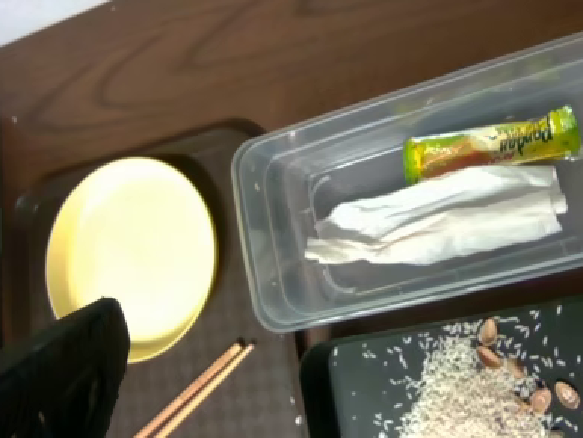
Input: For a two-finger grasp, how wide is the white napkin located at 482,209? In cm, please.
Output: The white napkin located at 482,209: about 6.0 cm.
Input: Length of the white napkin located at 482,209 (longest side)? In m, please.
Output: 0.195 m, roughly.
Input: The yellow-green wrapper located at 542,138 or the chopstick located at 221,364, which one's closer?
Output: Should be the yellow-green wrapper.
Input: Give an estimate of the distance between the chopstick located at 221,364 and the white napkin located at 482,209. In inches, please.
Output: About 10.4 in.
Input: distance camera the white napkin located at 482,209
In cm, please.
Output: Looks like 35.9 cm.
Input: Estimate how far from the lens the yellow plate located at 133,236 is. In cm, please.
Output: Around 47.3 cm.
